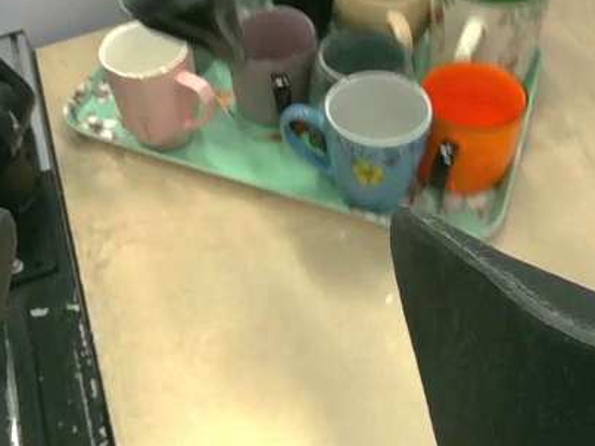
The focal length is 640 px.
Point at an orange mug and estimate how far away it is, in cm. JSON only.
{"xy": [476, 91], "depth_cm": 54.7}
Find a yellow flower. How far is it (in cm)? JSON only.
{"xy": [368, 172], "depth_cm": 49.9}
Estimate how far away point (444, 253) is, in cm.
11.6
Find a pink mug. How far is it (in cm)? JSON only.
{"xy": [164, 97], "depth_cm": 57.0}
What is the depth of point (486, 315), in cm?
9.8
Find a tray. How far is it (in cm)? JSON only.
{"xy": [237, 150], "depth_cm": 63.3}
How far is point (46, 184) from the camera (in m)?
0.632
